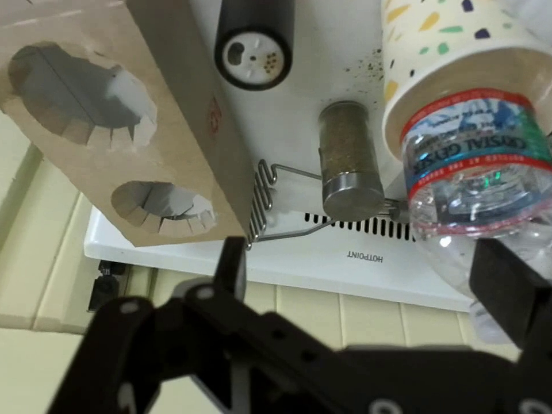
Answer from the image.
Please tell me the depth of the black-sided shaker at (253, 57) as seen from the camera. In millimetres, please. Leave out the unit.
202

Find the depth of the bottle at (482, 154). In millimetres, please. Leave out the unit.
167

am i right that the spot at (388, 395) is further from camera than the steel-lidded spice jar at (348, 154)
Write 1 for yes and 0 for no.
0

